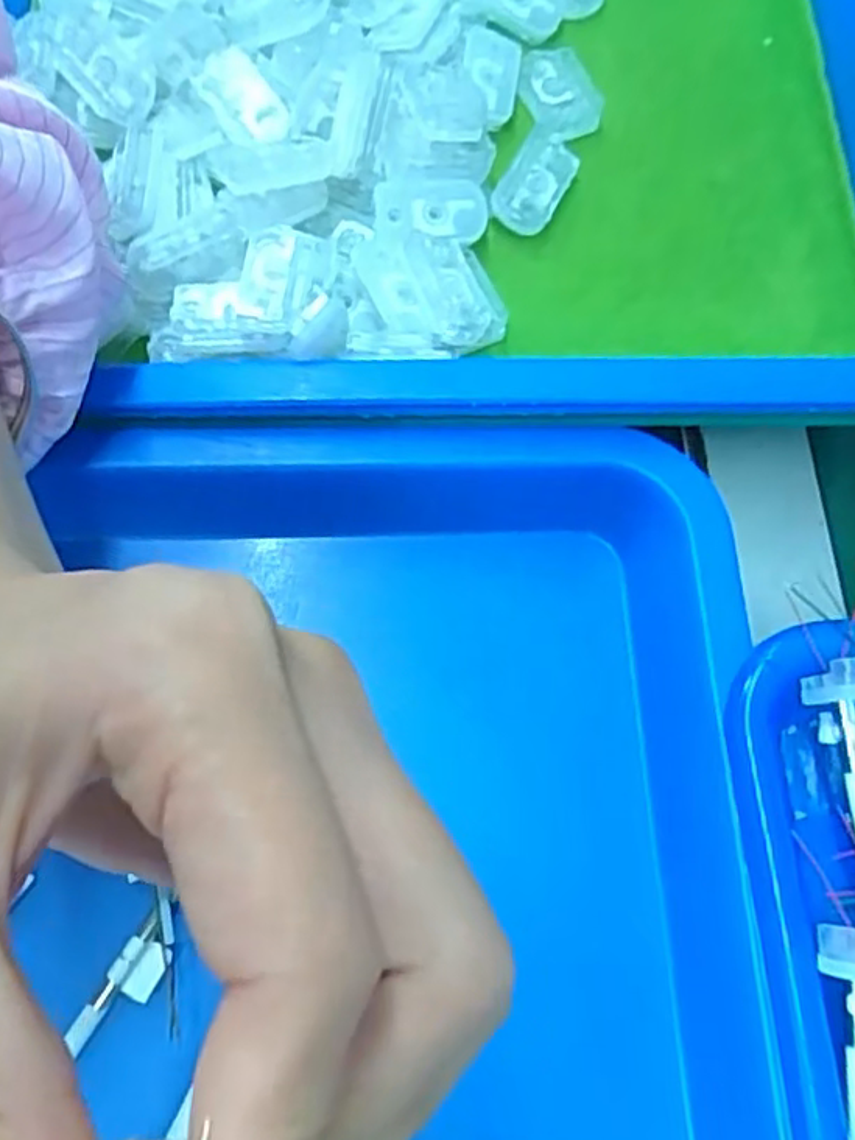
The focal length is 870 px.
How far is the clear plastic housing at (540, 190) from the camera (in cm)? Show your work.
Edges: (559, 139), (507, 229)
True span: about 3.6 cm
Span in the image = sqrt((559 - 507)^2 + (229 - 139)^2) = 104 px
Distance from the camera = focal length * true span / span in the image = 870 * 3.6 / 104 = 30.1 cm
